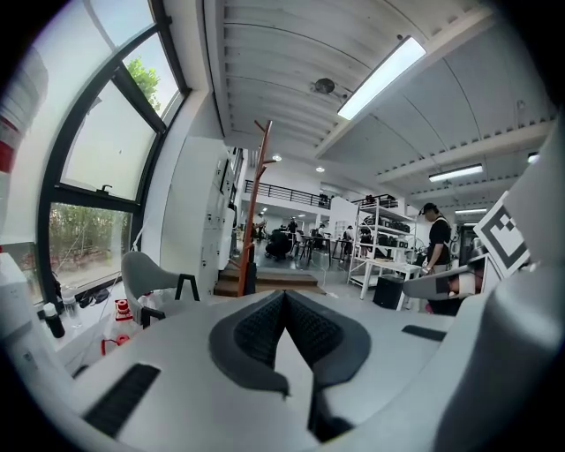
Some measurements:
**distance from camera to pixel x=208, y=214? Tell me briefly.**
Approximately 1.19 metres.

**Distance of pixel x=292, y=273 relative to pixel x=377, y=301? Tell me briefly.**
approx 1.70 metres

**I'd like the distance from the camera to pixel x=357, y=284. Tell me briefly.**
The camera is 2.88 metres from pixel x=357, y=284.

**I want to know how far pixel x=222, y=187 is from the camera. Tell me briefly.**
The depth is 1.44 metres.

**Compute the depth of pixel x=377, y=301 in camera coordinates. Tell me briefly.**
Depth: 1.86 metres.

